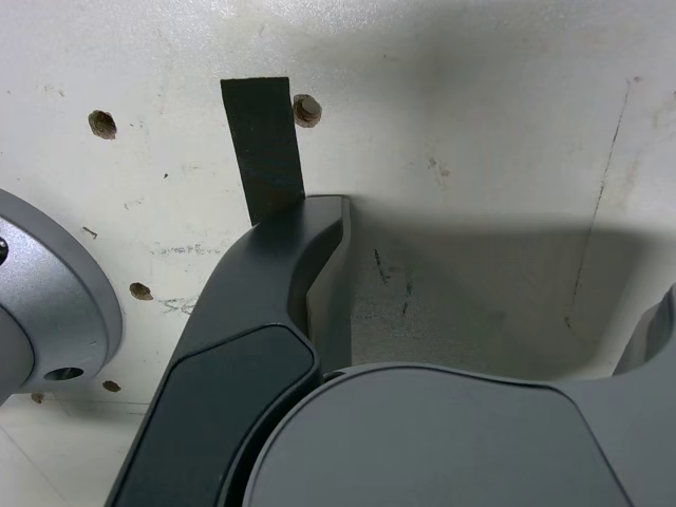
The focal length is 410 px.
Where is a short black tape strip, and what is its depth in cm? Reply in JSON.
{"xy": [264, 147], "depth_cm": 12.2}
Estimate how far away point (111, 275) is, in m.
0.155
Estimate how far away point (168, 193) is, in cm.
13.3
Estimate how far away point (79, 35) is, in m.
0.109
